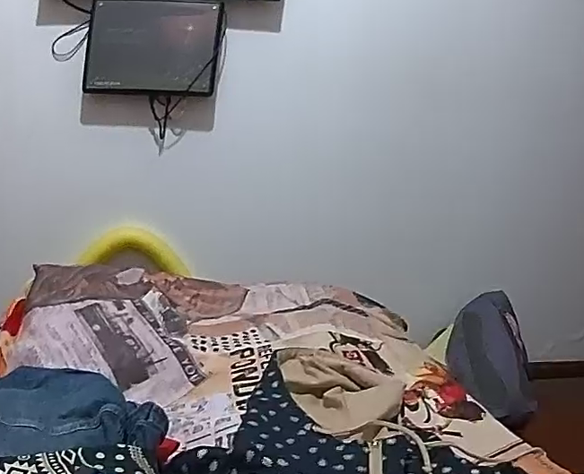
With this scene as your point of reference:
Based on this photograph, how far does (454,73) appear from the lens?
1.743 m

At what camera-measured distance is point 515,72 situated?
177.4cm

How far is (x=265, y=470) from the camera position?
0.524 metres

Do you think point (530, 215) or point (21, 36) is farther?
point (530, 215)

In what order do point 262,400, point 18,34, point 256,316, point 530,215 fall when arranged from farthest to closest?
point 530,215
point 18,34
point 256,316
point 262,400

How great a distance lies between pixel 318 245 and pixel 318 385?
1073mm

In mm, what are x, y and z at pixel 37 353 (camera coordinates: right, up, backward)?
(-379, -159, -739)

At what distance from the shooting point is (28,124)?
1.567m

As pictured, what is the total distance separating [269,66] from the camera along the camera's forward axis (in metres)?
1.652

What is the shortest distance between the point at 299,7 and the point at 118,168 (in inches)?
29.08

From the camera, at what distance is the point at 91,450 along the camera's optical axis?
1.492ft

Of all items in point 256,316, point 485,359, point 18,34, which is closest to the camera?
point 256,316

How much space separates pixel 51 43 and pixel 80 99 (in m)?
0.210

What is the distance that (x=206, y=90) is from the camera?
5.162ft

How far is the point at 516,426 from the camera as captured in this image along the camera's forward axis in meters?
1.669

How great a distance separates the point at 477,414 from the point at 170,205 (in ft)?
3.889

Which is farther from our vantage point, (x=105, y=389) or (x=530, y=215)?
(x=530, y=215)

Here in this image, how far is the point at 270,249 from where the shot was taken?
1.782 meters

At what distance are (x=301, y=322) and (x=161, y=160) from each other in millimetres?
924

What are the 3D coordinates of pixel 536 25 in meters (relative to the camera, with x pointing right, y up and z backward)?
(0.850, 0.793, -1.747)

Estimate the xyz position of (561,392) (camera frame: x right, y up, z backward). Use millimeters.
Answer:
(1081, -609, -1964)

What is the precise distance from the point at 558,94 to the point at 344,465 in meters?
1.748

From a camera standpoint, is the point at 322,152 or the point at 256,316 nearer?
the point at 256,316
